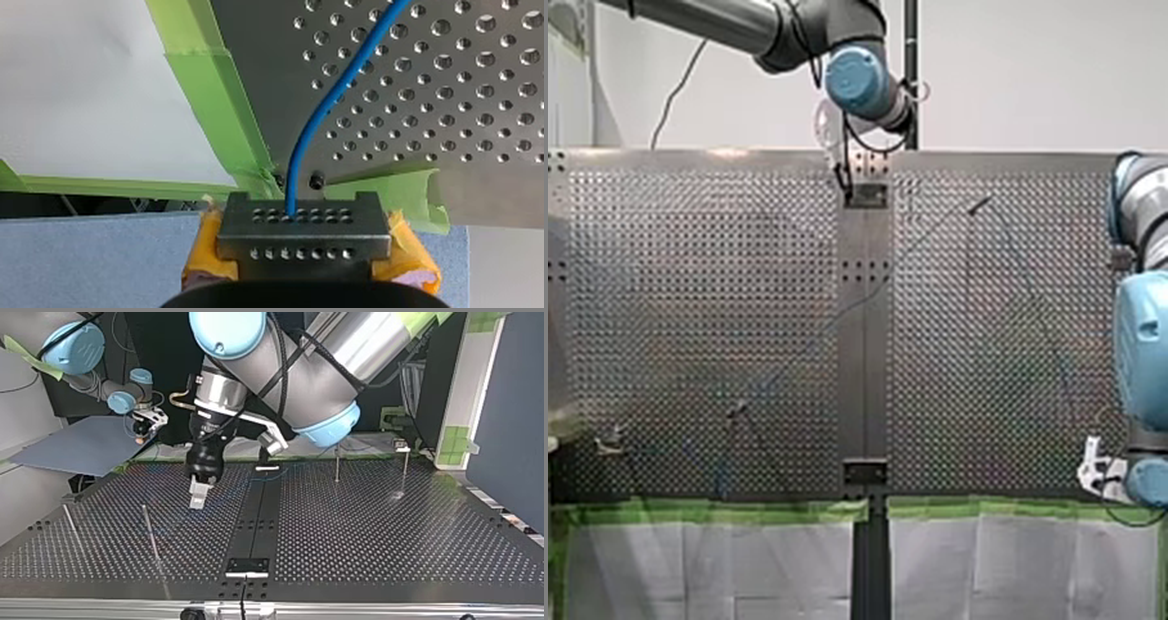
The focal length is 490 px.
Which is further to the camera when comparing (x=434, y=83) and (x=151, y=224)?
(x=151, y=224)

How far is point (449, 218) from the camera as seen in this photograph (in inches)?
13.47

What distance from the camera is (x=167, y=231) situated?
0.435m

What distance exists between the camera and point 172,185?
0.423 meters

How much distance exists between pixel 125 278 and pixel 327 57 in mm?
315

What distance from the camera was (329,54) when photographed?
10.60 inches

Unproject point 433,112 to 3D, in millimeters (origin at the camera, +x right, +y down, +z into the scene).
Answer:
(93, -24, 278)

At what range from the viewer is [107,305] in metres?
0.495

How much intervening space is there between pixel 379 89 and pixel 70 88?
0.738 feet

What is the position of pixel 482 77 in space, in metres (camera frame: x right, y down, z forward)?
(0.110, -0.040, 0.251)

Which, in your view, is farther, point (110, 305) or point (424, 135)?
point (110, 305)

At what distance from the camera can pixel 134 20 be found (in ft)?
0.966

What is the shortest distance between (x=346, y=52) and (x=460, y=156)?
0.321ft

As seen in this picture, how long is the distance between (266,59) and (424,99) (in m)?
0.094

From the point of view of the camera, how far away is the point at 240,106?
321mm

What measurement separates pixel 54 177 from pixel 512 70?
0.404 m

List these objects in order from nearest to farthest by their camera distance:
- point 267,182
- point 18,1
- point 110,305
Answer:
point 18,1 → point 267,182 → point 110,305

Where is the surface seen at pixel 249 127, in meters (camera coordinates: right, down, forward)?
(-0.015, -0.018, 0.333)

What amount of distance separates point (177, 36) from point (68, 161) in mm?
208

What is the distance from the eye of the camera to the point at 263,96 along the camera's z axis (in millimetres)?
309

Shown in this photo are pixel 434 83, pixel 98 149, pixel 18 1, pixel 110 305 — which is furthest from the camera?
pixel 110 305

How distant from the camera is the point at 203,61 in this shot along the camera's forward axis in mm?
301

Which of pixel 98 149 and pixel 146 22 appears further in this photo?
pixel 98 149
